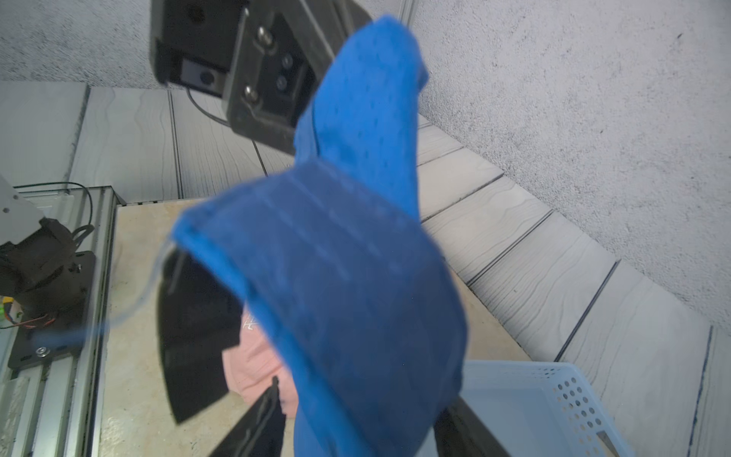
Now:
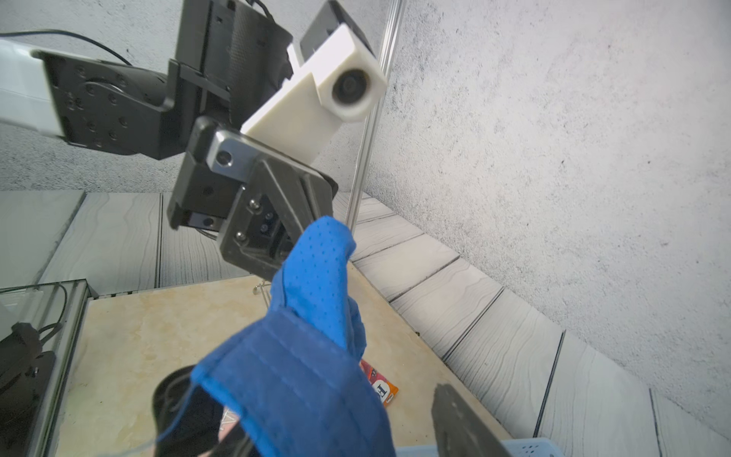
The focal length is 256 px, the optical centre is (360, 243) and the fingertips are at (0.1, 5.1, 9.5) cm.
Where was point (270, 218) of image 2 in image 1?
[289, 67]
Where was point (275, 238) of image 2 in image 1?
[297, 101]
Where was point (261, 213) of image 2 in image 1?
[275, 53]
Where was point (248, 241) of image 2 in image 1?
[261, 103]
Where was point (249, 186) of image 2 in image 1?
[254, 6]
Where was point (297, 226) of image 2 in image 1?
[329, 58]
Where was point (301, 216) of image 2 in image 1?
[334, 42]
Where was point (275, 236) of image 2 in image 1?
[297, 97]
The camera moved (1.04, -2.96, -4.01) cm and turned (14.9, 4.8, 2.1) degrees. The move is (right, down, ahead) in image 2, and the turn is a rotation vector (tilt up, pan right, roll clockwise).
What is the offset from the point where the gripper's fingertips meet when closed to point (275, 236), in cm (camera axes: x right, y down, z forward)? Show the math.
In image 1: (297, 97)
Lens distortion: small, but non-square pixels can throw off triangulation
Depth by eye ~ 15.6 cm
Right of the camera = (x - centre x) * depth / focal length = (275 - 360) * 15.6 / 256 = -5.2 cm
Down from the camera = (y - centre y) * depth / focal length = (236 - 243) * 15.6 / 256 = -0.4 cm
From the fingertips = (right, down, depth) - fingertips = (-5.2, -0.4, 15.6) - (0.1, 5.1, 9.5) = (-5.3, -5.5, 6.1) cm
Would the fingertips close on that exact spot? no
